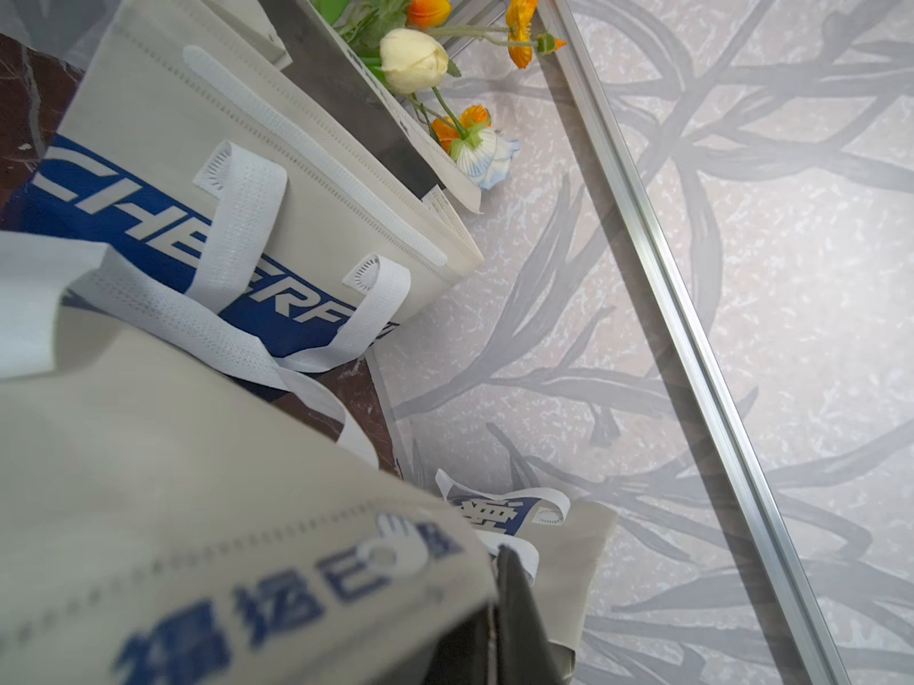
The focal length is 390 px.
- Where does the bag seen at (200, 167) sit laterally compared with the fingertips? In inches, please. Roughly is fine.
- left by 5 inches
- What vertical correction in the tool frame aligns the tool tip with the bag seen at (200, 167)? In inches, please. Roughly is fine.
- up by 3 inches
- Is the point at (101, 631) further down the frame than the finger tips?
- yes
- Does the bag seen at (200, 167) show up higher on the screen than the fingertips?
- yes
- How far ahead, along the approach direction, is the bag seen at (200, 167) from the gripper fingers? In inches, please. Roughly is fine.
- about 5 inches
